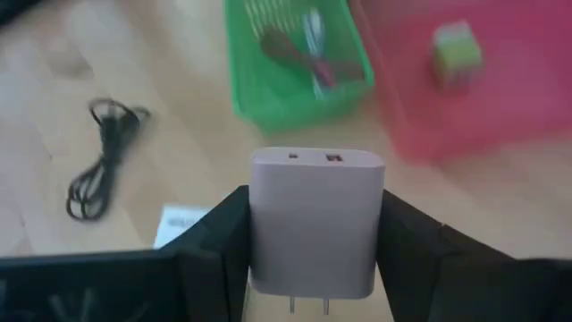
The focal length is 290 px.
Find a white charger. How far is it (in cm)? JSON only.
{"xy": [316, 186], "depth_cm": 8.1}
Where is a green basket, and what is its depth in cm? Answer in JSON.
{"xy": [271, 89], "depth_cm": 30.3}
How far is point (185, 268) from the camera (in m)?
0.039
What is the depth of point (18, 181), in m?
0.319
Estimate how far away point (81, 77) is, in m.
0.372
